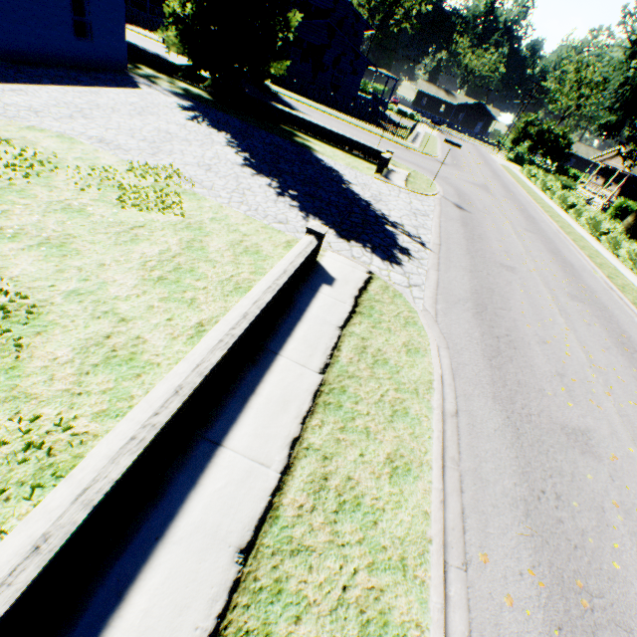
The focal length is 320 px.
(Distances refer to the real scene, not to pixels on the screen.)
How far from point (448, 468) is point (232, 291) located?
15.9 feet

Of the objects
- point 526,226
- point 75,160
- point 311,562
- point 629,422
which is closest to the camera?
point 311,562

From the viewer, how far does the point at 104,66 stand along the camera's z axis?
16.3 metres

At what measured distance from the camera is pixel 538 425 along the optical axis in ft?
20.2

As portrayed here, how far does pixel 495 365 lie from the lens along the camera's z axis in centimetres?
718

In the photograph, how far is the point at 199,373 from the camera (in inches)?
147

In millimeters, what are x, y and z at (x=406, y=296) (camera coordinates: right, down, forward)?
(2247, -571, 8125)

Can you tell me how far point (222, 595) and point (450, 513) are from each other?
9.82ft

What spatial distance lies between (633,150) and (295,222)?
3923cm

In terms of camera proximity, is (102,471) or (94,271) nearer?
(102,471)

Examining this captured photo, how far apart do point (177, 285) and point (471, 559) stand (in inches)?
241

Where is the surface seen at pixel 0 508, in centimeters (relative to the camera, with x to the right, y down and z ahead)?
(-295, 176, 296)

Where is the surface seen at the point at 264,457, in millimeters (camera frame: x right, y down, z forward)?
(-675, 1728, 3963)

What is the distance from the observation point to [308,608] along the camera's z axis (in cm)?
302

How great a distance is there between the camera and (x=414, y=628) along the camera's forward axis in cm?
315

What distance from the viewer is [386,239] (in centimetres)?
1067

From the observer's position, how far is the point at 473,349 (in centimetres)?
737

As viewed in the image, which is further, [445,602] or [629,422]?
[629,422]

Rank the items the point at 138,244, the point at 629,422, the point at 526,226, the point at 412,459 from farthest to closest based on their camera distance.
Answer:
the point at 526,226 → the point at 629,422 → the point at 138,244 → the point at 412,459

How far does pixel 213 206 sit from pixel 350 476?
7.65 meters

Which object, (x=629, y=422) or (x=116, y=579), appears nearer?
(x=116, y=579)

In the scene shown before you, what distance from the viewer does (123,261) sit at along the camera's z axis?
236 inches

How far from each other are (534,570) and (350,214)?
34.1 ft
